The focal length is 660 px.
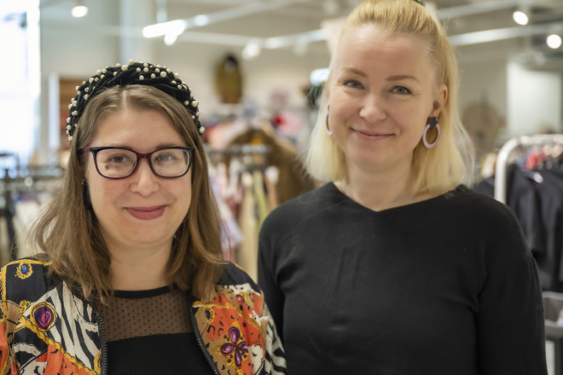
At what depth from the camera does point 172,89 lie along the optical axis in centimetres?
152

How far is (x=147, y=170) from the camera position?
1409 millimetres

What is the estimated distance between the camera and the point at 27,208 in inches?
159

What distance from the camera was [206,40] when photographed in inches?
443

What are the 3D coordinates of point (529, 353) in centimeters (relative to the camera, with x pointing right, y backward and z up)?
(57, -153, -38)

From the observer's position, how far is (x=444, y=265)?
5.26ft

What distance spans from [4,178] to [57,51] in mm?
6801

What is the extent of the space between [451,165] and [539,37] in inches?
499

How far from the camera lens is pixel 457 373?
61.1 inches

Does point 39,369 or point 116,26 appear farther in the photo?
point 116,26

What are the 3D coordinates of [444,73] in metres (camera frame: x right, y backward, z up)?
(0.42, -1.72, 0.30)

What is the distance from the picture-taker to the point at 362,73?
5.32 ft

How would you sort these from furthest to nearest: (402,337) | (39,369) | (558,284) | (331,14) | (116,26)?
(331,14) → (116,26) → (558,284) → (402,337) → (39,369)

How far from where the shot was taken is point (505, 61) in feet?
43.7

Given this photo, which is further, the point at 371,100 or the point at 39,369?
the point at 371,100

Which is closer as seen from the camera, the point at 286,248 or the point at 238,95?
the point at 286,248

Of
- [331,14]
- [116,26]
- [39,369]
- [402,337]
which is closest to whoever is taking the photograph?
[39,369]

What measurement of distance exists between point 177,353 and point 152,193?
0.36 m

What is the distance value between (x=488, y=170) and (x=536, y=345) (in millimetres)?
3886

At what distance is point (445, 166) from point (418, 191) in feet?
0.31

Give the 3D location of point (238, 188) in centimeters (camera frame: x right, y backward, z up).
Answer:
(-30, -467, -1)

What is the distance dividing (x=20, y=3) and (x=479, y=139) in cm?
654

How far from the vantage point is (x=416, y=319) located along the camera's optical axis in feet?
5.17
